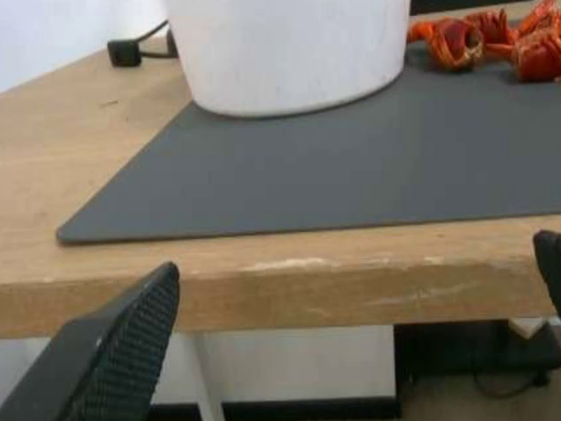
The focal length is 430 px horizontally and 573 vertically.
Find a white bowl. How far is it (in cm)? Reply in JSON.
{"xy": [292, 18], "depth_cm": 27.6}
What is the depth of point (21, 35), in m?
0.817
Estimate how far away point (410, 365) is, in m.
1.145
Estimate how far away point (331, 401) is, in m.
1.076
